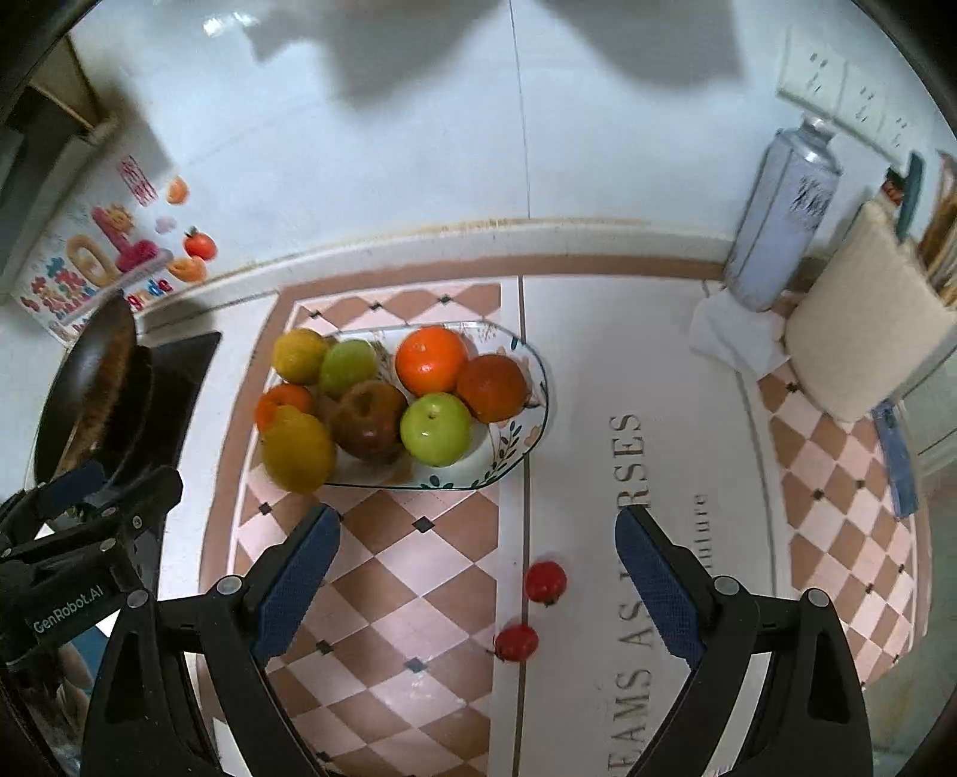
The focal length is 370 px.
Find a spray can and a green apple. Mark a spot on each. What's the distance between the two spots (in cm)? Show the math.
Spray can: pixel (759, 254), depth ~ 28.2 cm
Green apple: pixel (436, 424), depth ~ 25.5 cm
Offset in the image plane ~ 37.2 cm
Depth offset = 28.2 - 25.5 = 2.7 cm
Straight-line distance = sqrt(offset in the image plane**2 + depth offset**2) = sqrt(37.2**2 + 2.7**2) = 37.3 cm
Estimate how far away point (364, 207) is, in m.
0.361
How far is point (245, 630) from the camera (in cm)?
5.8
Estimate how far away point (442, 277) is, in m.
0.411
